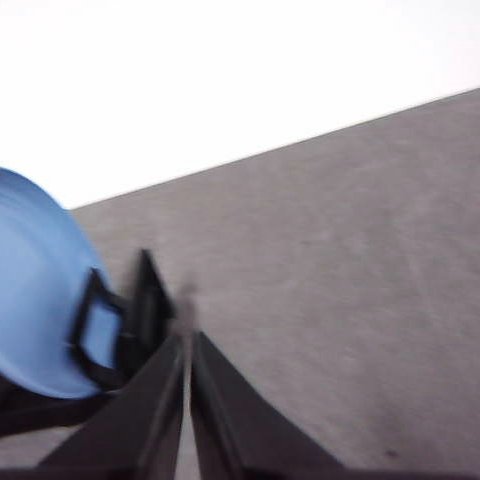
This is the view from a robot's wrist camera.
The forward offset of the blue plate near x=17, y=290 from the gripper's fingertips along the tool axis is 21.8 centimeters.
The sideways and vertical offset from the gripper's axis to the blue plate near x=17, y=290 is 13.4 centimeters left and 9.7 centimeters down.
